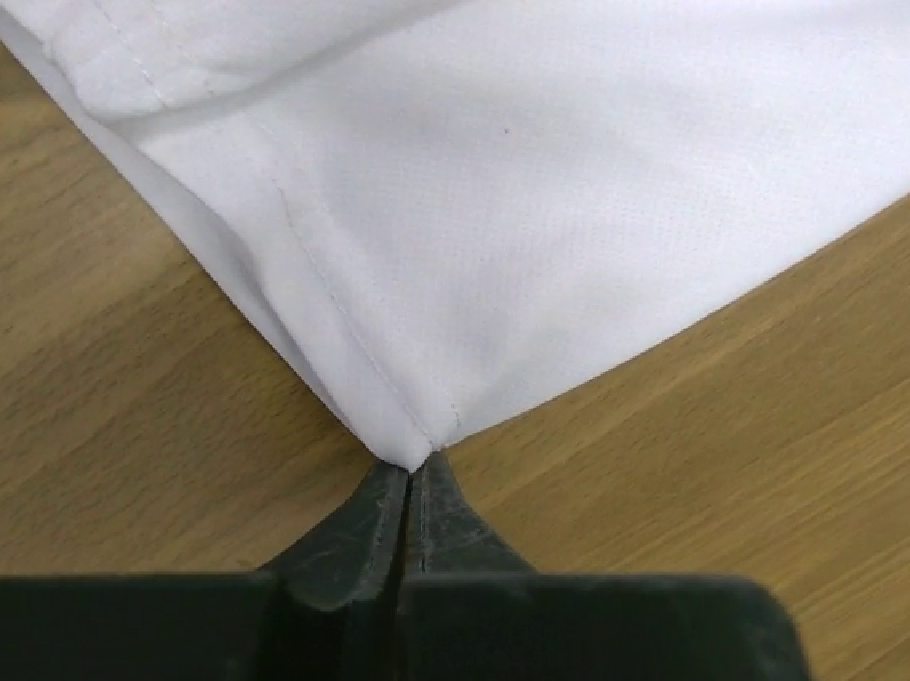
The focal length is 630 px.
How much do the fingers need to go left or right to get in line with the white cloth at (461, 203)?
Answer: 0.4 in right.
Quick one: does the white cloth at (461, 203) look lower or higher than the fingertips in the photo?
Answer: Higher.
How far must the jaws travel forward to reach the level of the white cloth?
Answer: 1.2 in.
